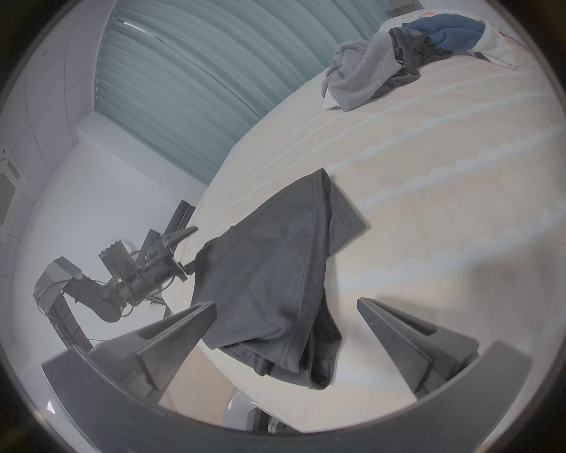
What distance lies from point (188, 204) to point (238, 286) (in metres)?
2.51

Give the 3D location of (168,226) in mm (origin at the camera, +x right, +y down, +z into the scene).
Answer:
(-1681, -2, 1923)

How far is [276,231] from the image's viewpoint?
7.88 inches

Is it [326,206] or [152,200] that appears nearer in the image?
[326,206]

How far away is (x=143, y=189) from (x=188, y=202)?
29.27 inches

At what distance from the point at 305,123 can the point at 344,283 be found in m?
0.40

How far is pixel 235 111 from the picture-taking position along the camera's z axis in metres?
1.31

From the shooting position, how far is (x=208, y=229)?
49.8 cm

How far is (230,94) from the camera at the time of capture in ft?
3.80

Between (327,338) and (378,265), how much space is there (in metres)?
0.07

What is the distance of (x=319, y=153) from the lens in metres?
0.24

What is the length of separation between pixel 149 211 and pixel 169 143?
1040 mm

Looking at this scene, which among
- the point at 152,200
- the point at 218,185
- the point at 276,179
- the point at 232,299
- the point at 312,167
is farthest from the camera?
the point at 152,200

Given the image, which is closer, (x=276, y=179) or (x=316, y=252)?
(x=316, y=252)

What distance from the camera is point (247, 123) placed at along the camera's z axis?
1.43 metres

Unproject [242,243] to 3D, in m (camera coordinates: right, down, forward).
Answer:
(-0.065, 0.027, 0.243)

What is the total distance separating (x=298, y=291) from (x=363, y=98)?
0.33 m

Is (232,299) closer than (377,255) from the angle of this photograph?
No

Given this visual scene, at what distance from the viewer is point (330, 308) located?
0.388 ft

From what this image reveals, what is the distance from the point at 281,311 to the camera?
5.25 inches

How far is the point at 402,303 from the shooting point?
82mm

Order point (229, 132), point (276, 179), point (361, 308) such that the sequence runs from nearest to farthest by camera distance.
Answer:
point (361, 308), point (276, 179), point (229, 132)

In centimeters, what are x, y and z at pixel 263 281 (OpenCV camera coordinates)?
(-2.3, 6.4, 17.2)
